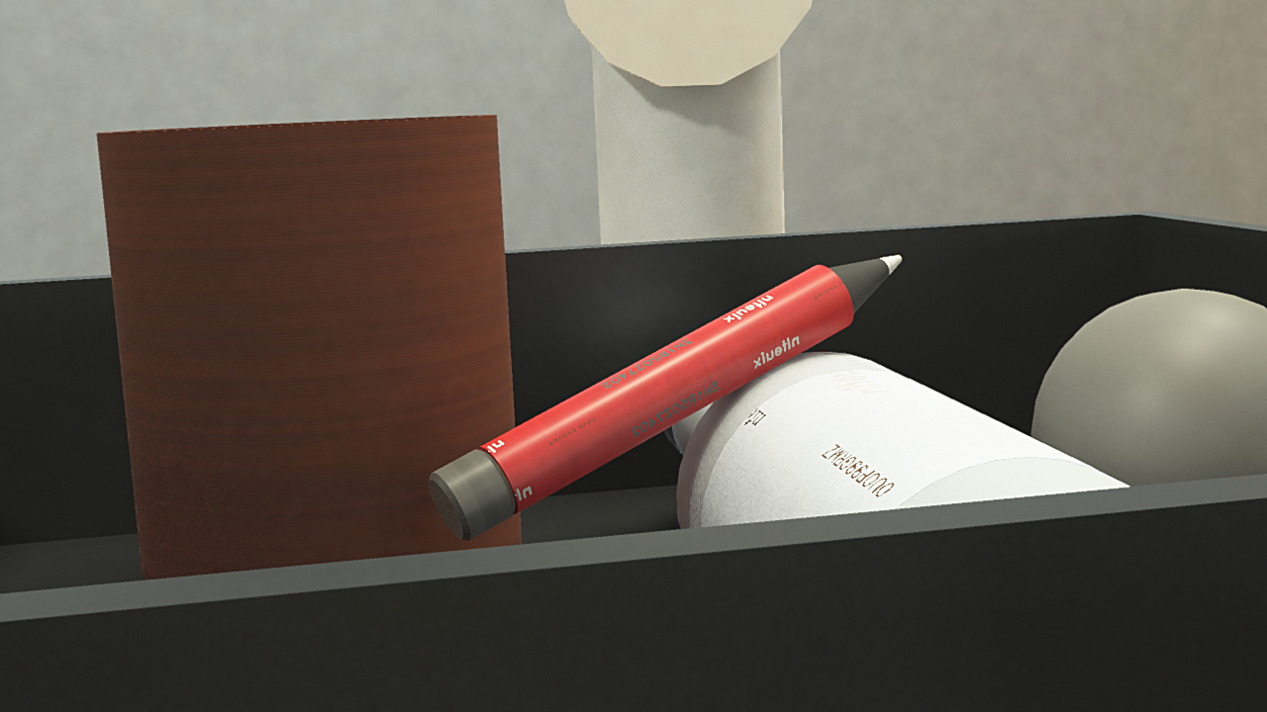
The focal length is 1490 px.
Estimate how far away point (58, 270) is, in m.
3.277
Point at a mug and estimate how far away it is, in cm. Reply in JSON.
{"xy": [306, 334], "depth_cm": 28.2}
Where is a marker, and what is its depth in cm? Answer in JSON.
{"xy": [649, 397], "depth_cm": 28.6}
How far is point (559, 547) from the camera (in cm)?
14.1
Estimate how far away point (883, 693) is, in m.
0.143
